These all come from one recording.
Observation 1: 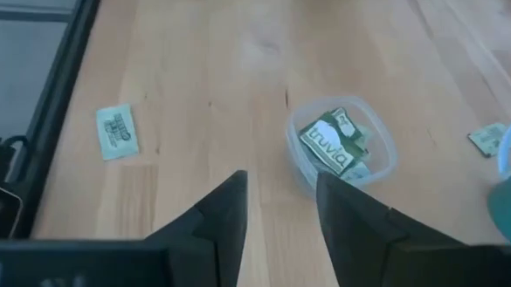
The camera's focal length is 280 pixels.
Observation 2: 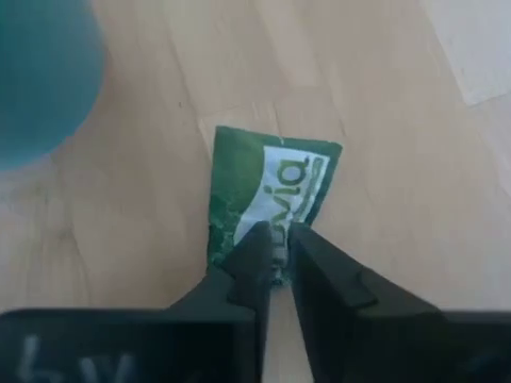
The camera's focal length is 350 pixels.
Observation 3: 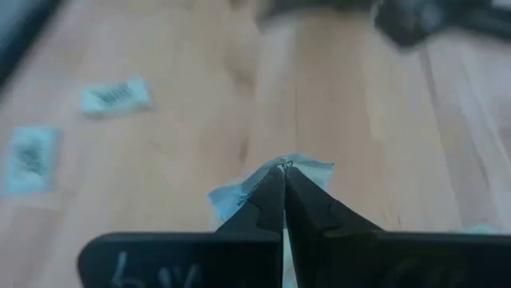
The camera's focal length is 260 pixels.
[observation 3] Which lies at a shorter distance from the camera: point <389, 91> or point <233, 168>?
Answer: point <233, 168>
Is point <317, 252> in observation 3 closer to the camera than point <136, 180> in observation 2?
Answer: yes
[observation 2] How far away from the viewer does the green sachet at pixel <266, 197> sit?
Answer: 9.4cm
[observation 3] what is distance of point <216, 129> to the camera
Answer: 26.2cm
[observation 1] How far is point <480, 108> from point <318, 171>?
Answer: 27.9cm
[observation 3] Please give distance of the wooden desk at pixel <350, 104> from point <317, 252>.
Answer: 28.3cm
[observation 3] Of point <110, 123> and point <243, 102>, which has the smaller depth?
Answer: point <110, 123>
